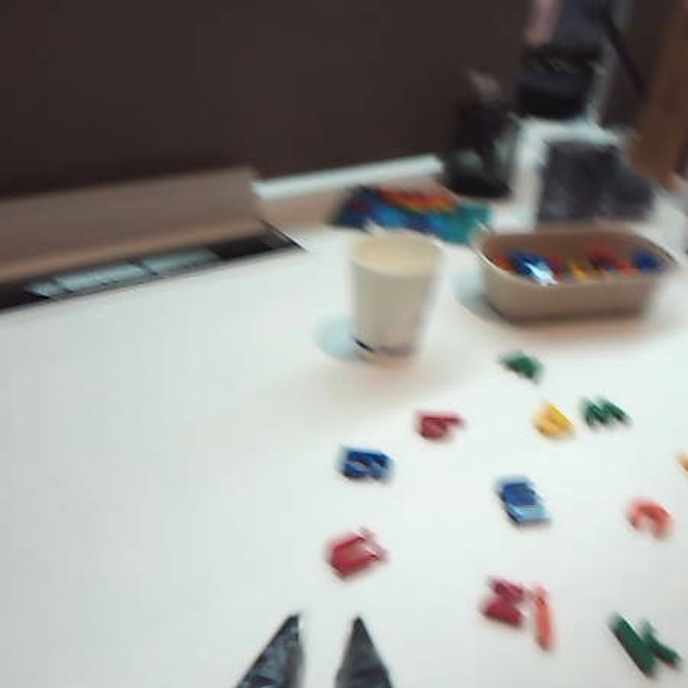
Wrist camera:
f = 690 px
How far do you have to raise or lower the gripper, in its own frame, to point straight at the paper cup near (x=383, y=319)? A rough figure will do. down 14 centimeters
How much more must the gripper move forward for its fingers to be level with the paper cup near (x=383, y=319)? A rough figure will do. 40 centimeters
